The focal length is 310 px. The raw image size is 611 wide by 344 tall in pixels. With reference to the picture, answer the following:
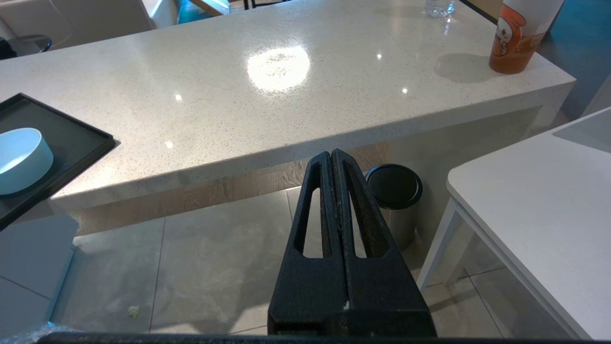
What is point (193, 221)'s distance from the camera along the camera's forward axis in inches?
55.31

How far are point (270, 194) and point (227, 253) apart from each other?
13.21 inches

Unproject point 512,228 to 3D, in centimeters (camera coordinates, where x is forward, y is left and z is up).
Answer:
(46.7, -31.5, -8.4)

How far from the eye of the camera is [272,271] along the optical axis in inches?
47.56

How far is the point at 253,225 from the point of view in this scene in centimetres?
135.6

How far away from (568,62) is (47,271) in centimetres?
294.0

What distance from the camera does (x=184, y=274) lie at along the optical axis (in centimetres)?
123.6

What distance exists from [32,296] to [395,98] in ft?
4.457

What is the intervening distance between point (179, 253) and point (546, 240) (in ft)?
4.167

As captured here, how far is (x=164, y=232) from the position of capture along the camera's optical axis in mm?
1380

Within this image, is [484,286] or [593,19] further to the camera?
[593,19]

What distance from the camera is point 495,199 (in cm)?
49.9

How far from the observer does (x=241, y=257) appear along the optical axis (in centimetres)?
126.1

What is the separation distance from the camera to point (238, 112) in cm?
54.8

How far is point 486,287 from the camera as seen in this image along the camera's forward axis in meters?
1.079

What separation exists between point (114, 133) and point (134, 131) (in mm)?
40

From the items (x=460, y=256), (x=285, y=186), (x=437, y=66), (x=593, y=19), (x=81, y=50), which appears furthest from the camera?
(x=593, y=19)

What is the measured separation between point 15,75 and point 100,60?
0.219 meters

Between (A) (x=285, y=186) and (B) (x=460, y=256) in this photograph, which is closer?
(B) (x=460, y=256)

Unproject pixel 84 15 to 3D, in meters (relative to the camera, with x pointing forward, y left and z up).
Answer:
(1.922, 1.429, 1.012)

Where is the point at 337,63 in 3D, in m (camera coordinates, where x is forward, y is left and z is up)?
(0.619, -0.059, 0.222)

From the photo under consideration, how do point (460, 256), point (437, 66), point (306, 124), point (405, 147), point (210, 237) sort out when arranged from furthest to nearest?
point (210, 237) → point (405, 147) → point (460, 256) → point (437, 66) → point (306, 124)

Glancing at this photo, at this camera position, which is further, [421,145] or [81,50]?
[421,145]
